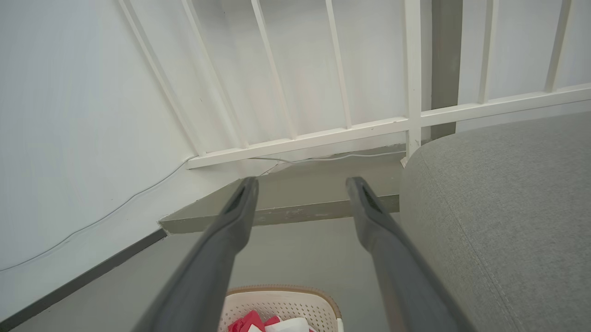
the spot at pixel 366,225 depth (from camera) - 83 millimeters
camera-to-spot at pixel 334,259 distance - 632 millimeters
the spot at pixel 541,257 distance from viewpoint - 191 millimeters
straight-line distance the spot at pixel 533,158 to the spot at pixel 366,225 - 352 millimeters
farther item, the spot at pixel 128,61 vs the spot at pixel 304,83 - the spot at pixel 304,83
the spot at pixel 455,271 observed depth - 250 millimeters
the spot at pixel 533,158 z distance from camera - 282 millimeters
